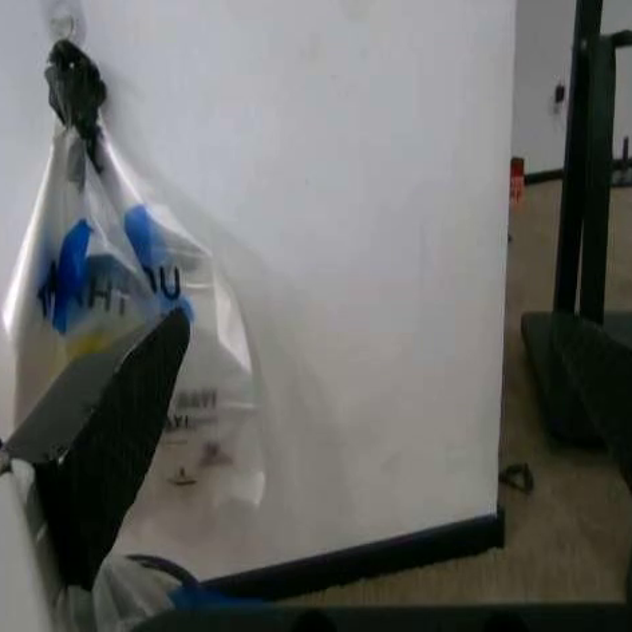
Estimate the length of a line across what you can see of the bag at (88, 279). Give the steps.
Real span ≈ 21.1 cm
Edges: (10, 289), (216, 265)
Apparent span = sqrt((216 - 10)^2 + (289 - 265)^2) = 207 px
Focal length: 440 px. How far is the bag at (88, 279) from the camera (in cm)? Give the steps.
Distance = focal length * real span / apparent span = 440 * 21.1 / 207 = 44.9 cm
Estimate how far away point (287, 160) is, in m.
0.519
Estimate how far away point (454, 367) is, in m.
0.621
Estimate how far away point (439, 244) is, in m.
0.569
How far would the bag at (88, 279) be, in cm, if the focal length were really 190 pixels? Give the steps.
Distance = focal length * real span / apparent span = 190 * 21.1 / 207 = 19.4 cm
